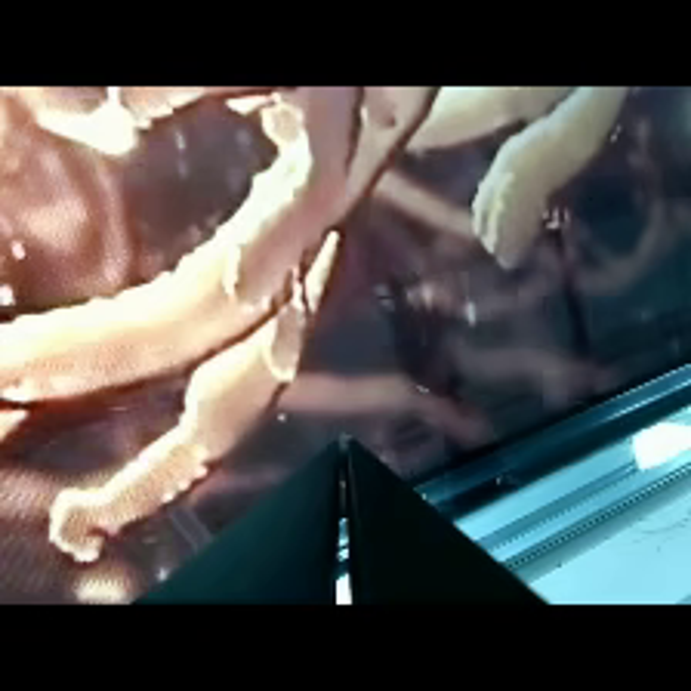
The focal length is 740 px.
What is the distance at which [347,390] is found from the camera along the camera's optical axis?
31.0cm

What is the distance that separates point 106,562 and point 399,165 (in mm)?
196

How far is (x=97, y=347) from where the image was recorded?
265mm

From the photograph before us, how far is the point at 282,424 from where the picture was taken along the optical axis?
29.9cm

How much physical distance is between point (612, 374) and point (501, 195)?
0.370 ft

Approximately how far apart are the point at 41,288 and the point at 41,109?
0.197ft

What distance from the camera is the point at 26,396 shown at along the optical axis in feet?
0.843

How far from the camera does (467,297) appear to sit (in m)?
0.332

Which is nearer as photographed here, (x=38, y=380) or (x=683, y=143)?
(x=38, y=380)

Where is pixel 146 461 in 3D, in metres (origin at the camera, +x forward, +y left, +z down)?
(0.277, 0.066, 0.039)

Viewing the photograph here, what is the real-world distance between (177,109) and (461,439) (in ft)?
0.610

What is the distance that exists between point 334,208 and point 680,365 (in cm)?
22.1

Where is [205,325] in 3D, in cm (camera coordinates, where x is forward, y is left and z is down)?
(28.1, 4.4, -1.2)

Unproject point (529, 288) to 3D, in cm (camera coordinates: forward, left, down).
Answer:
(34.7, -9.7, -3.2)

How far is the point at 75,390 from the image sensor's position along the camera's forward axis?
0.264 metres

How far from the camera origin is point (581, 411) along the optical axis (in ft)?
1.210

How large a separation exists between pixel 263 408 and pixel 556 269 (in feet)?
0.525

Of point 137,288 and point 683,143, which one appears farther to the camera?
point 683,143

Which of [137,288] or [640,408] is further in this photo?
[640,408]

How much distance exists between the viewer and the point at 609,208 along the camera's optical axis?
0.365 meters

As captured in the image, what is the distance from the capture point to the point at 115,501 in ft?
0.898
